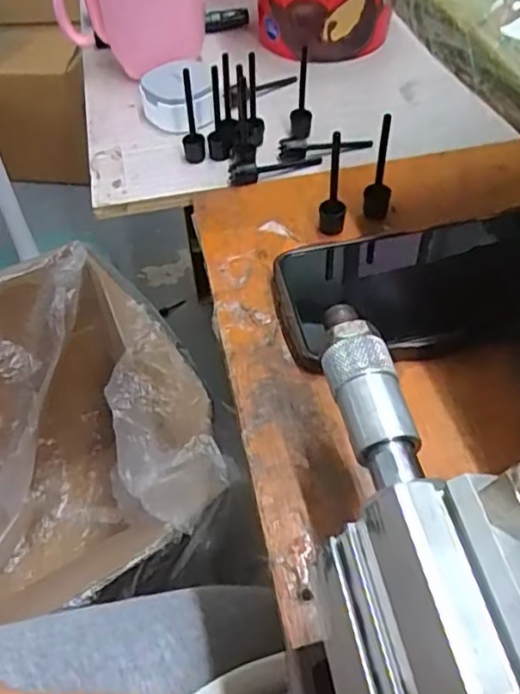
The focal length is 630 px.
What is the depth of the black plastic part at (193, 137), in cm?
41.2
